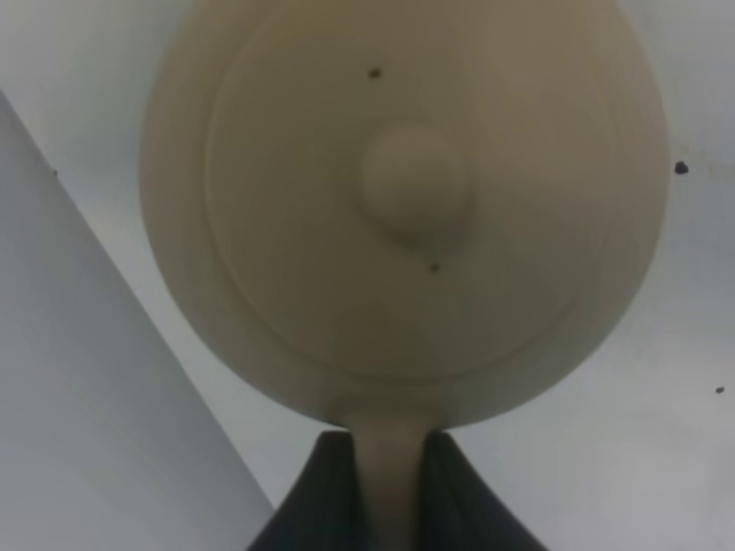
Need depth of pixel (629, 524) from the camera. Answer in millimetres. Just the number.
239
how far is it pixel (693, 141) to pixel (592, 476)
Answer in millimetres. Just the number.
120
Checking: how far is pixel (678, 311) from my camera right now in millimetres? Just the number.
188
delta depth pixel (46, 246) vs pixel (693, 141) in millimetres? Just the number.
102
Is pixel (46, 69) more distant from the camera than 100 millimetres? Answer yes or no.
yes
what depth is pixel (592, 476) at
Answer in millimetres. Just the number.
233
